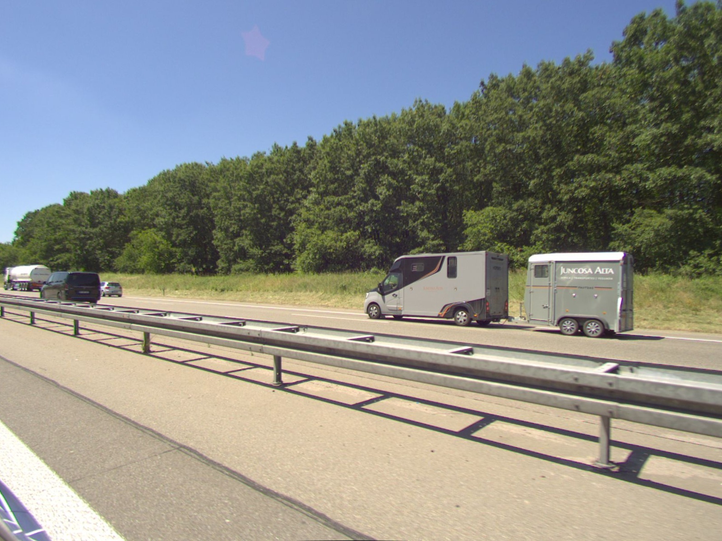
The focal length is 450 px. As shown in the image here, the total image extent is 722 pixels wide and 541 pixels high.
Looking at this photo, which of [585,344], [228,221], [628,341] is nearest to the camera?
[585,344]

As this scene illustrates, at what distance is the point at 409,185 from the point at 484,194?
8.11 m

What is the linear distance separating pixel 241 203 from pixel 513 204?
3604 centimetres

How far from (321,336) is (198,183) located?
66.9m

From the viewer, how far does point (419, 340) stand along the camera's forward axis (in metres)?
12.1

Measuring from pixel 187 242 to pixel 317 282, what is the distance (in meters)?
44.4

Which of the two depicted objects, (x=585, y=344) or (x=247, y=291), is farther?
(x=247, y=291)

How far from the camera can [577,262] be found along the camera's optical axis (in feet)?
49.6

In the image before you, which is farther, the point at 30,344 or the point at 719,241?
the point at 719,241

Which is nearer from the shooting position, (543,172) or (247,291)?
(543,172)

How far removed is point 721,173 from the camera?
3026 centimetres

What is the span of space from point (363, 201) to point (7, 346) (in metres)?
41.2

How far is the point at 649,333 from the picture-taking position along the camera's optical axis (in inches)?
551

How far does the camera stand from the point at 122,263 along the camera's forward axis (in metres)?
79.2

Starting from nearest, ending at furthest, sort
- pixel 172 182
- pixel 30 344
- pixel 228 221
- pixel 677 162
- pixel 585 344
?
pixel 30 344
pixel 585 344
pixel 677 162
pixel 228 221
pixel 172 182

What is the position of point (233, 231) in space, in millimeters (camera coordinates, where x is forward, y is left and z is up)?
(62045, 17667, 5322)

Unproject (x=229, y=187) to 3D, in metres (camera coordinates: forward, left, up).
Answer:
(66.97, 19.71, 12.07)

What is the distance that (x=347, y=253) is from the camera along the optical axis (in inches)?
1923

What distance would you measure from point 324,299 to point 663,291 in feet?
77.6

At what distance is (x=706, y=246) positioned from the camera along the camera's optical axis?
2801cm

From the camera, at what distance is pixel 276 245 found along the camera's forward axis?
190ft

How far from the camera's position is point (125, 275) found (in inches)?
3108

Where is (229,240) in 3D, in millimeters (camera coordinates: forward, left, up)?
(64768, 19068, 4187)
